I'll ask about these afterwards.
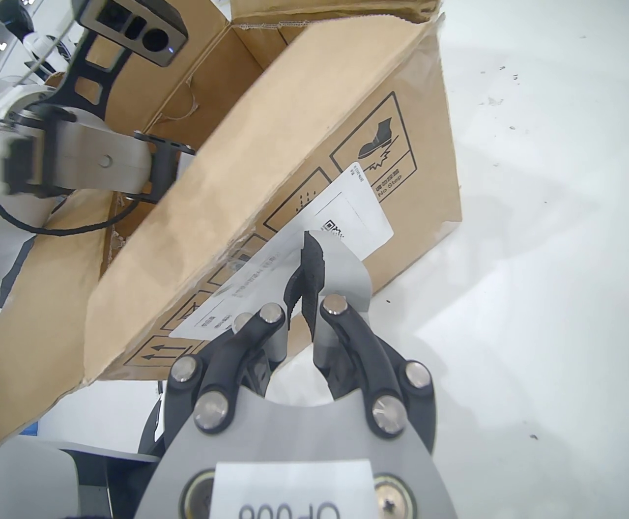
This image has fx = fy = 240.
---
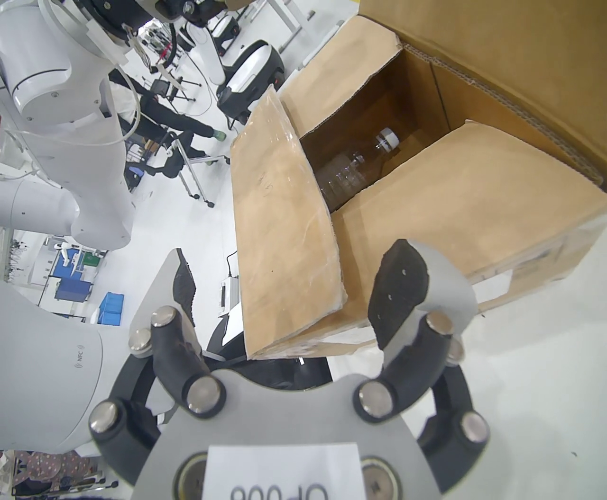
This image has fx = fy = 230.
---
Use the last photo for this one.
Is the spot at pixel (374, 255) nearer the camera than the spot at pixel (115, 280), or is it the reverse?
Should be the spot at pixel (374, 255).
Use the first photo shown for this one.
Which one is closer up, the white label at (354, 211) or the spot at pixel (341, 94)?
It's the spot at pixel (341, 94).
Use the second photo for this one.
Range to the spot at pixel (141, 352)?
About 7.2cm.
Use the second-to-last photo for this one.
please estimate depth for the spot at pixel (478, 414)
I'd estimate 14.6cm.
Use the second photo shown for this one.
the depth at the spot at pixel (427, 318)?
7.0cm, roughly.
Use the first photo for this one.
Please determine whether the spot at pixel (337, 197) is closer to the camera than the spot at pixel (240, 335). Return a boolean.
false
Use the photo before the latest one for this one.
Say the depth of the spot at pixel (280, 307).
Close to 8.6cm.
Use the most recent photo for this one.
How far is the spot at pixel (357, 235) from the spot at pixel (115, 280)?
About 442.7cm.
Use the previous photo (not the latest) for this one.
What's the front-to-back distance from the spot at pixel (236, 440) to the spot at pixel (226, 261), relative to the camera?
5.9cm, approximately.
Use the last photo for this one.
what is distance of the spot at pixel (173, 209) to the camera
Looks like 274.8cm.
